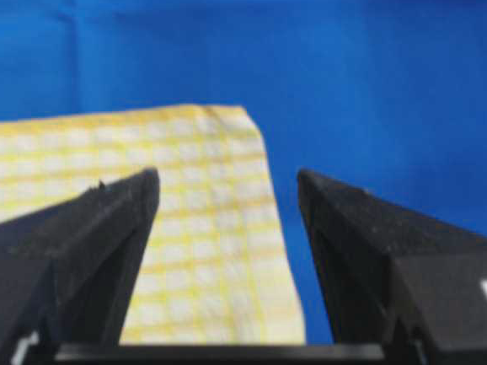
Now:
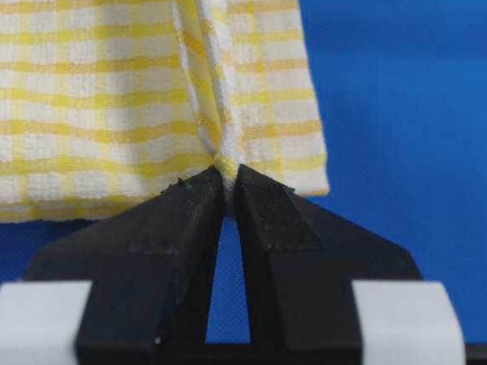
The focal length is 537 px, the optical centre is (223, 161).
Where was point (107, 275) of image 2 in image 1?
on the gripper
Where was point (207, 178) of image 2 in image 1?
on the gripper
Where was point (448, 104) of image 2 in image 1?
hidden
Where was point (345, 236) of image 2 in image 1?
on the gripper
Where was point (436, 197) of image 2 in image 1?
hidden
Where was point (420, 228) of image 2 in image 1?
out of view
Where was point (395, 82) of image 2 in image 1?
hidden
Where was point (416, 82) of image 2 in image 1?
hidden
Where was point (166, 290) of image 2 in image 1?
on the gripper
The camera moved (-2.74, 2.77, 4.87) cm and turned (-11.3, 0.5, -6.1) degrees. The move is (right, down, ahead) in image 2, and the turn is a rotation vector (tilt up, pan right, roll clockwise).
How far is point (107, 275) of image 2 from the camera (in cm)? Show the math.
Match in image 1: it moves with the camera, so can't triangulate
Depth by eye ≈ 8.1 cm
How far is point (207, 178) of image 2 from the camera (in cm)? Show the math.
Match in image 1: it moves with the camera, so can't triangulate
Depth by eye ≈ 14.2 cm
